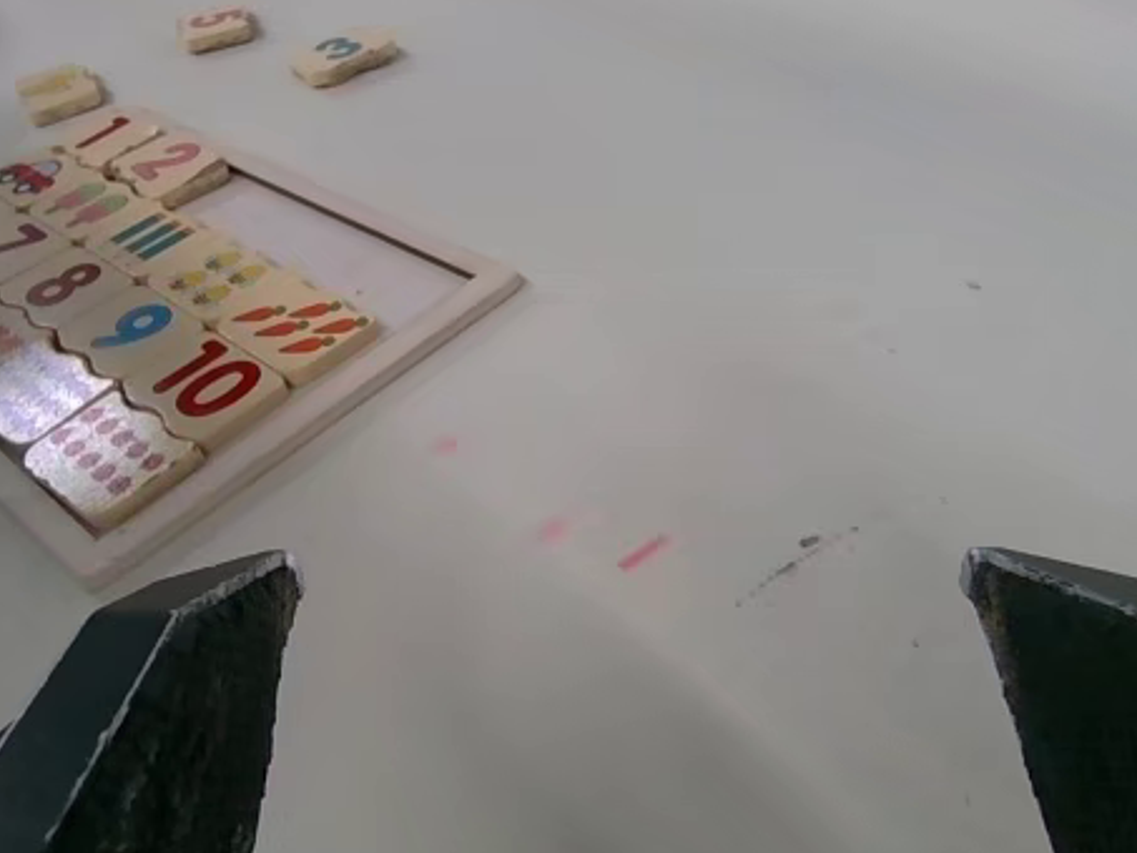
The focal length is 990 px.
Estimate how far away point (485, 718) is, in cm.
16.7
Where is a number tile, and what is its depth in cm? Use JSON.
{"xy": [111, 457], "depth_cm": 21.9}
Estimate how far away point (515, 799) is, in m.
0.156
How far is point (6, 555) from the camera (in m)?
0.209
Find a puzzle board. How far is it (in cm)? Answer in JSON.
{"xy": [116, 352], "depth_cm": 24.8}
